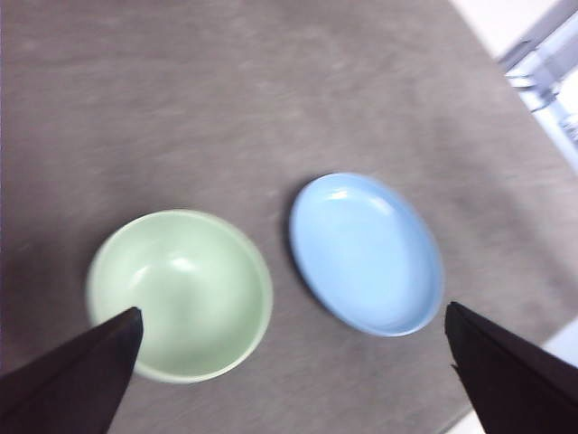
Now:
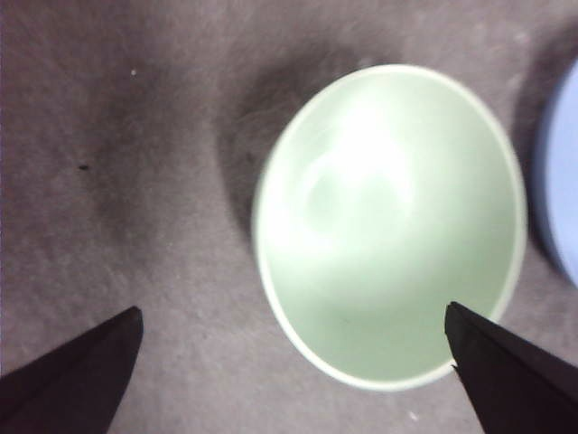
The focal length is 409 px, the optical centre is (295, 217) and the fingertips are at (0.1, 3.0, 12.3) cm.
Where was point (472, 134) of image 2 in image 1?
[231, 247]
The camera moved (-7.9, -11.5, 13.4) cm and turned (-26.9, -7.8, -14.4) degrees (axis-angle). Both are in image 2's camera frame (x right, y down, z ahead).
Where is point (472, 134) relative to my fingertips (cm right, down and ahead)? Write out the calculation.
In image 1: (231, 247)
Lens distortion: small
With the camera's turn undone = (231, 247) rotated by (26.9, 7.8, 14.4) degrees = (304, 37)
Disparity in x = 304 - 472 = -168 px
Pixels from centre = 304 - 295 = 9 px
Depth = (focal length * move right - pixels from centre * move ahead) / disparity = (409 * (-7.9) - 9 * 13.4) / (-168) = (-3231.1 - 120.6) / (-168) = -3351.7 / (-168) = 20.0 cm
Right of the camera = (x - centre x) * depth / focal length = (472 - 295) * 20.0 / 409 = 8.7 cm
Down from the camera = (y - centre y) * depth / focal length = (134 - 217) * 20.0 / 409 = -4.1 cm
Offset = (right, down, depth) - fingertips = (8.7, -4.1, 20.0) - (0.1, 3.0, 12.3) = (8.6, -7.1, 7.7) cm
If I closed now, would that point be between the fingertips? no
